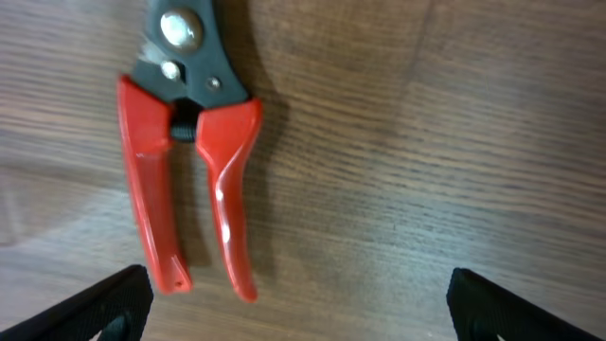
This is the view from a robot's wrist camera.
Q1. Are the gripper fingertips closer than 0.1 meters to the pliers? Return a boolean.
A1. True

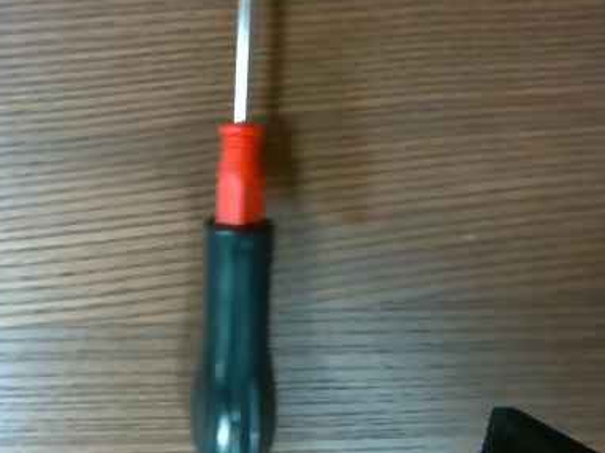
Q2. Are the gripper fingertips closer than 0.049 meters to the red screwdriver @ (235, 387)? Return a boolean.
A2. True

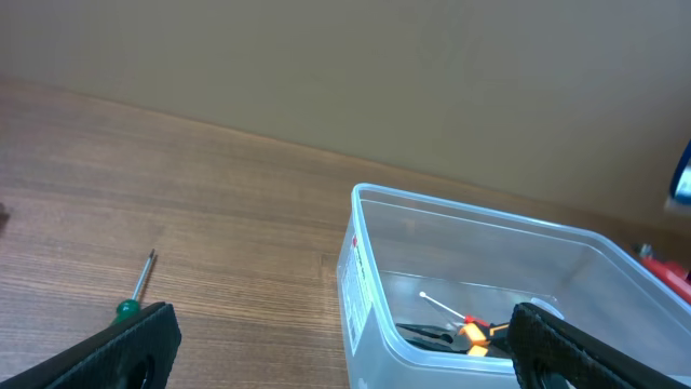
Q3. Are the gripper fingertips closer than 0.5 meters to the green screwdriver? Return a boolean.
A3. True

